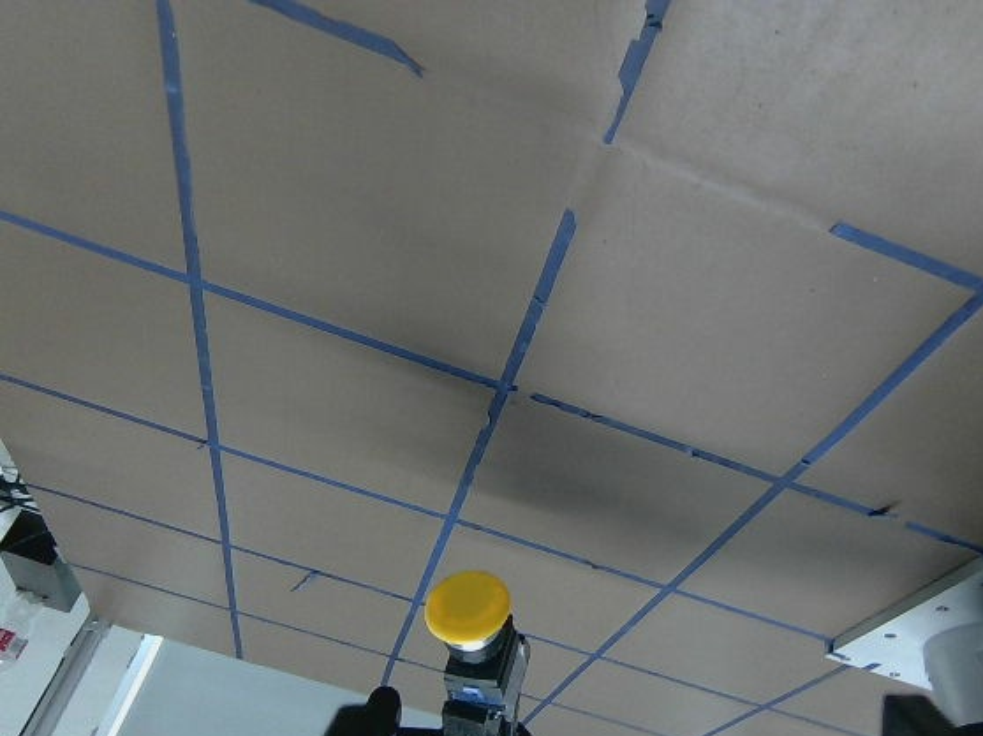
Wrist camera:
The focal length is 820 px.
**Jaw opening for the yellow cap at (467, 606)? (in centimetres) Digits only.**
5.8

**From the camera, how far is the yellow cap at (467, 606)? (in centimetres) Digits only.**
56.1

